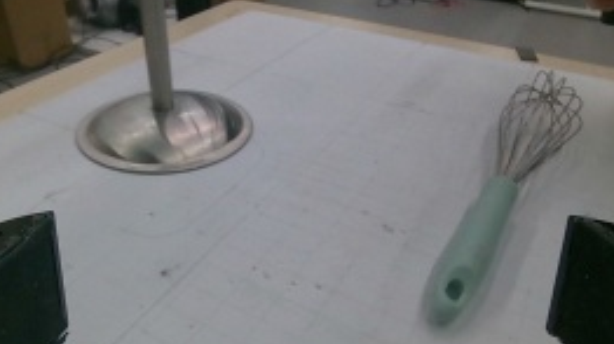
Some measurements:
Q: Towing the whisk and the mint-green handle away from the lens together, is the whisk the trailing one?
A: No
Q: Stretching a string straight from the camera to each, which of the mint-green handle or the whisk needs less string?
A: The mint-green handle
Q: Should a planner that only sees the right half of the picture be able to grasp the whisk?
A: Yes
